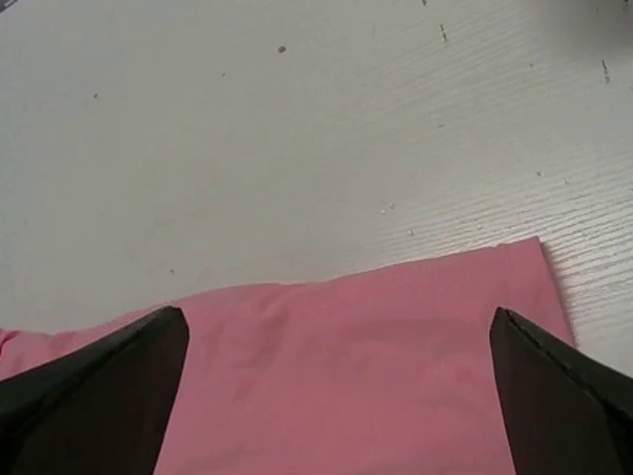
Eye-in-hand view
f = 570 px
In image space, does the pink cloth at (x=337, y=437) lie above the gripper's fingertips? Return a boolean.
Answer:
false
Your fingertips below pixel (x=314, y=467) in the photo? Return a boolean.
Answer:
false
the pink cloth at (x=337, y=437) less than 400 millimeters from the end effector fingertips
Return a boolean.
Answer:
true
